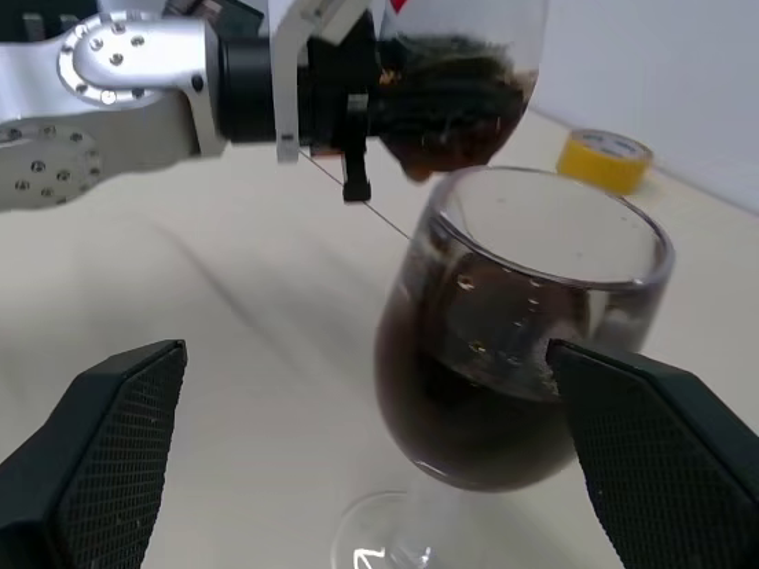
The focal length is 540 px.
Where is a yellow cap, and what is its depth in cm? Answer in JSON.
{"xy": [604, 160], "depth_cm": 57.3}
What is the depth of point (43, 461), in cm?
6.2
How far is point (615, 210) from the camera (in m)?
0.165
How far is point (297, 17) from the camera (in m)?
0.207
